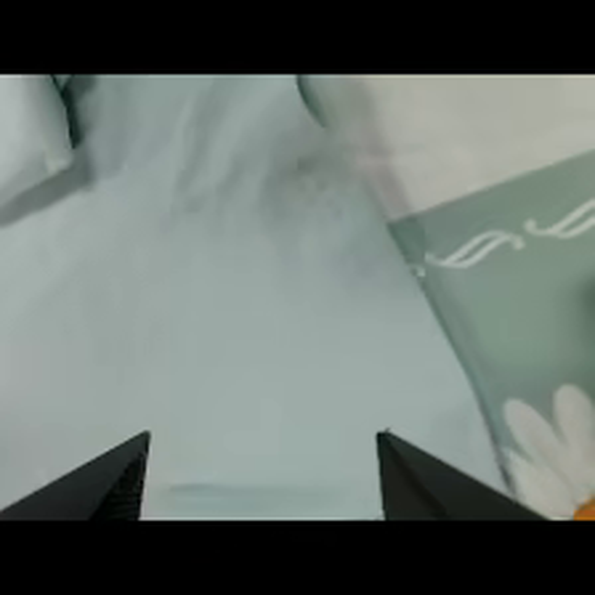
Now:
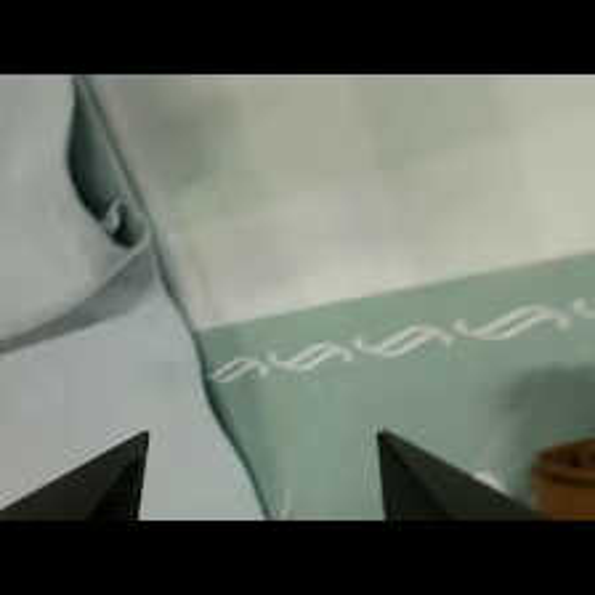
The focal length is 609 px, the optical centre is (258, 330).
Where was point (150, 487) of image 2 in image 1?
[238, 424]
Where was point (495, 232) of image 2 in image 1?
out of view
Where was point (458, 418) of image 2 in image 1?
[540, 324]
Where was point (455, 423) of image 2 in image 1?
[538, 331]
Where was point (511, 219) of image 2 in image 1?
out of view
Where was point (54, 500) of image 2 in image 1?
on the gripper
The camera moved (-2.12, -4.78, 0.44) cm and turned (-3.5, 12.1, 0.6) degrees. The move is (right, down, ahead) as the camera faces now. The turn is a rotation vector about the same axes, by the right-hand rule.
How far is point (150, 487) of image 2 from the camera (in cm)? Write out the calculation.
Same point in image 1: (238, 424)
Lens distortion: small
With the camera's turn undone = (238, 424) rotated by (3.5, -12.1, -0.6) degrees = (108, 389)
Disparity in y = 389 − 487 = -98 px
Pixels from centre = 389 − 330 = 59 px
Depth = (focal length × move down − pixels from centre × move ahead) / disparity = (609 × (-4.78) − 59 × 0.44) / (-98) = (-2911.02 − 25.96) / (-98) = -2936.98 / (-98) = 30.0 cm
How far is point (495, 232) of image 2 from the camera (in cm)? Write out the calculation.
Same point in image 1: out of view, so can't triangulate
Depth by eye ≈ 19.1 cm
